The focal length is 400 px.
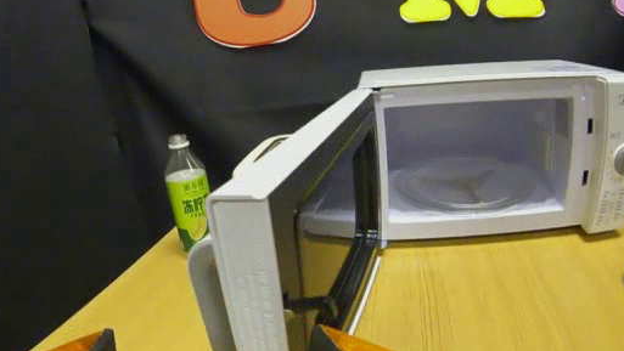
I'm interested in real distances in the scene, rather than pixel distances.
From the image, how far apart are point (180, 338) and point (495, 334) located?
0.315 m

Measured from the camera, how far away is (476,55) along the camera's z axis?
73.5cm

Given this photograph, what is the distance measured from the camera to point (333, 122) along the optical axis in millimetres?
299

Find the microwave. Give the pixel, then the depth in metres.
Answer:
(494, 142), 0.570 metres

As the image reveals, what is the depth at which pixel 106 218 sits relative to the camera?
2.552 feet

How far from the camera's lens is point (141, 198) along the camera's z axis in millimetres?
870

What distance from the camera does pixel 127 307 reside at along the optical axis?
0.401m

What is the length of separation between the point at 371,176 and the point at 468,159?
238mm

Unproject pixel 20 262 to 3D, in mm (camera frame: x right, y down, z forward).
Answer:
(-582, 215, 611)

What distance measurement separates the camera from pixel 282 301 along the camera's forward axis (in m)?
0.184

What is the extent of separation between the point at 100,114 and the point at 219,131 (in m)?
0.273

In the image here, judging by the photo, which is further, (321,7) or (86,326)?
(321,7)

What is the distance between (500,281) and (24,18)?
95.7 centimetres

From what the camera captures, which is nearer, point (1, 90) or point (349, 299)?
point (349, 299)

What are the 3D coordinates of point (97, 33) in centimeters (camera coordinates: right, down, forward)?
(-46.7, -37.1, 72.5)

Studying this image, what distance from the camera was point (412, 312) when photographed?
1.222ft

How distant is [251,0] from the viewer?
2.385 feet

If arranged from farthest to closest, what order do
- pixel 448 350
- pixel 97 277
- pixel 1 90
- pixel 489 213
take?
1. pixel 97 277
2. pixel 1 90
3. pixel 489 213
4. pixel 448 350
